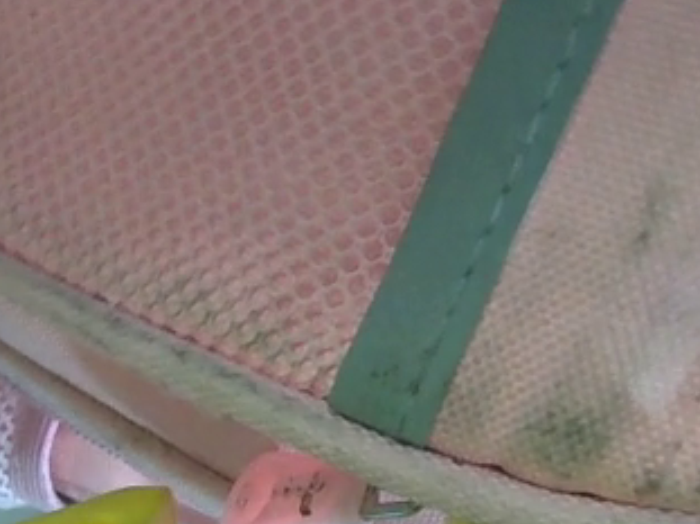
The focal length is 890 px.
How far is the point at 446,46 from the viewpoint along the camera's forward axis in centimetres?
8.0

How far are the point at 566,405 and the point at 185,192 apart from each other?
0.041 meters

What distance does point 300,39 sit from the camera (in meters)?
0.083

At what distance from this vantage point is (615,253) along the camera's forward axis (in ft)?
0.252

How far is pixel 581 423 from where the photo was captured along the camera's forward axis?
0.077 m

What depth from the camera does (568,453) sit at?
78 millimetres

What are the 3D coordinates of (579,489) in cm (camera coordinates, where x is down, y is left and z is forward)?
(1.9, -2.0, 7.8)

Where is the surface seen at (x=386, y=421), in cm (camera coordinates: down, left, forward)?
(1.4, -0.3, 8.1)

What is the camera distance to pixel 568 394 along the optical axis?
78 mm

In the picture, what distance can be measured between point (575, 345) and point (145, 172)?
0.045 meters

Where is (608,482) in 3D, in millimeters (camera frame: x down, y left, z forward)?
(19, -22, 77)

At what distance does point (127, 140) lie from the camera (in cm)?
8.9

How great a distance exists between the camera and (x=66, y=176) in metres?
0.091

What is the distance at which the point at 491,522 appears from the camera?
80 millimetres

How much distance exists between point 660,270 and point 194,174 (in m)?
0.044
